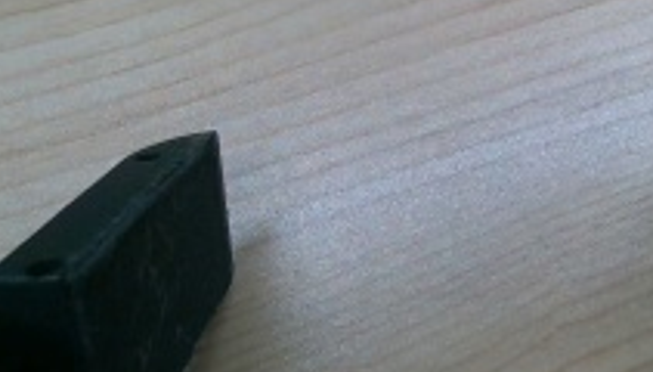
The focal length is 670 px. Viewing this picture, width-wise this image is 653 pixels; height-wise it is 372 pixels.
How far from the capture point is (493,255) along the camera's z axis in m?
0.101

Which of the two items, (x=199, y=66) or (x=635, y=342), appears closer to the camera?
(x=635, y=342)

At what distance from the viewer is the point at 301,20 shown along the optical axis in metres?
0.124

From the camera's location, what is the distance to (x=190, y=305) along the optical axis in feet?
0.275

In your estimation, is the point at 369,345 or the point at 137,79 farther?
the point at 137,79

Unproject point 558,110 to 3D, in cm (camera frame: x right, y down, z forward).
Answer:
(3.9, -1.3, 10.9)

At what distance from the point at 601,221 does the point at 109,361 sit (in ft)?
0.235

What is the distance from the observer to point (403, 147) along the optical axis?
110mm

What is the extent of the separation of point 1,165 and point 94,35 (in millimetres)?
28

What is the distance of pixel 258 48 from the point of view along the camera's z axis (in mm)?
122

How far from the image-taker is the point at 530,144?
0.108m

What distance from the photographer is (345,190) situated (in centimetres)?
10.9

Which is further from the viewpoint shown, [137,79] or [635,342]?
[137,79]

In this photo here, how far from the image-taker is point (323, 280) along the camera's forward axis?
4.10 inches

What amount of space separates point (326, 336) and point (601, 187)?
49 millimetres

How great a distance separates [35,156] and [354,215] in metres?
0.054

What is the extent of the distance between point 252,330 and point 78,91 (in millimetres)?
53

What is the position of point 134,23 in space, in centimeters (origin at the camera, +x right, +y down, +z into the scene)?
(-3.5, -3.0, 12.8)

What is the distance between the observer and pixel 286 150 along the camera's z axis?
0.113 meters

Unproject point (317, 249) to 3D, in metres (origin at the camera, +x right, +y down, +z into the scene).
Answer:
(-0.001, 0.010, 0.106)

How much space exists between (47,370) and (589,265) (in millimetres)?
72
